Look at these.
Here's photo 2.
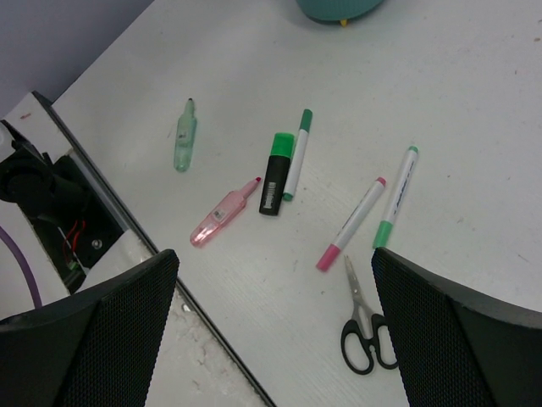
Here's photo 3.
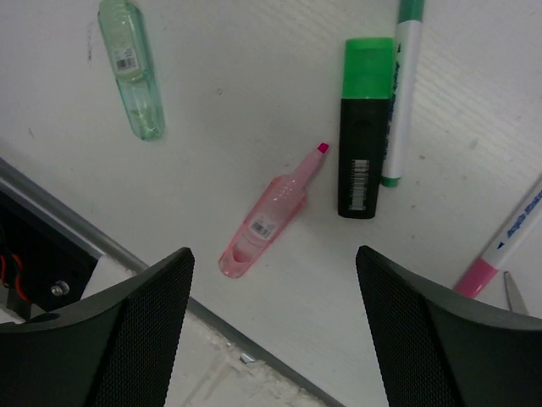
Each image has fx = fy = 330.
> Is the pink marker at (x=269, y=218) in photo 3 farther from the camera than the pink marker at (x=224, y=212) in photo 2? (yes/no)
No
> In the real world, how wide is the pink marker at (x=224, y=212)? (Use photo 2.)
2.7 centimeters
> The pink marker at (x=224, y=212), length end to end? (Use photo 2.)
11.8 centimeters
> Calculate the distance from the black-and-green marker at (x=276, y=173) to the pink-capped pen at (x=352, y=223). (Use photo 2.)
10.9 centimeters
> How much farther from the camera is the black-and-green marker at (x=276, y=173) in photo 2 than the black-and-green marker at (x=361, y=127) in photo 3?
21.1 centimeters
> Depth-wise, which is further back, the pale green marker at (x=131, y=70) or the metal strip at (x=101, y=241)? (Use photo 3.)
The metal strip
